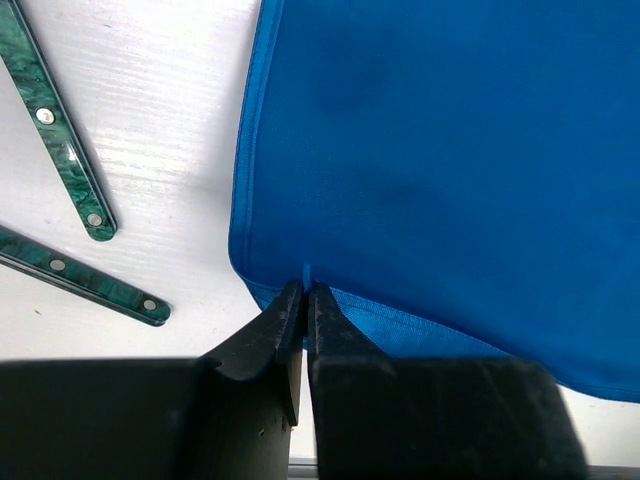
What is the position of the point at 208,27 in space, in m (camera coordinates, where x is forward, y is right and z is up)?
(0.154, -0.045, 0.087)

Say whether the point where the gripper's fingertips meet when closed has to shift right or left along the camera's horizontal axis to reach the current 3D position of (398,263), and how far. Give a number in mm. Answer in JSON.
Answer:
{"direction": "right", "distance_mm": 48}

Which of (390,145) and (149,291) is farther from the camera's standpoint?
(149,291)

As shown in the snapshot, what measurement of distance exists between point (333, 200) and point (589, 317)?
7.99 inches

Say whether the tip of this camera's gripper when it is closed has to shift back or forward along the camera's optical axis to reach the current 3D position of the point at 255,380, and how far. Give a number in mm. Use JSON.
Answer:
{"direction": "back", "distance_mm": 94}

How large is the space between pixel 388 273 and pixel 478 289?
6.1 centimetres

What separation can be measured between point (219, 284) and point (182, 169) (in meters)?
0.07

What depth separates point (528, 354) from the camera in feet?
0.90

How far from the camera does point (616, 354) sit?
0.930 feet

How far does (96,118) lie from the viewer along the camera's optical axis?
0.536ft

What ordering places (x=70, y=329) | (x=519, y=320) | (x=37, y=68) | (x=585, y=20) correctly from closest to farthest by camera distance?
(x=37, y=68) → (x=585, y=20) → (x=70, y=329) → (x=519, y=320)

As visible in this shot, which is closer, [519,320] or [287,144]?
[287,144]

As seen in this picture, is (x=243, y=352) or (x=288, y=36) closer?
(x=243, y=352)

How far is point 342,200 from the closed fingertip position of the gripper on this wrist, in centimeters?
6.3

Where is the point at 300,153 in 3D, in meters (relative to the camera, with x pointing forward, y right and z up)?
(0.181, -0.010, 0.043)

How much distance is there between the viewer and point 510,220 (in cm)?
21.8

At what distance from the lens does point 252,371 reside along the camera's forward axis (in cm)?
6.7

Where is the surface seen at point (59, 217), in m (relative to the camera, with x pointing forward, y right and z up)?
(0.181, -0.123, 0.013)

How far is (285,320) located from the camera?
0.332ft

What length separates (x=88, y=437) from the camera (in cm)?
3.0

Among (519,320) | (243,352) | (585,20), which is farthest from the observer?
(519,320)

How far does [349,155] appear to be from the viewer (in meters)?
0.18

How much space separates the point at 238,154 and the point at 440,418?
0.16m

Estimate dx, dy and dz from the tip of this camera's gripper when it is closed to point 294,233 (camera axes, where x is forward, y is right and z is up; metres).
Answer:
(0.051, -0.009, 0.022)

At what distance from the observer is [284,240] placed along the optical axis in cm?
20.1

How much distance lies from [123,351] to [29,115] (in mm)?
131

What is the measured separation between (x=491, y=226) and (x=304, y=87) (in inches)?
5.04
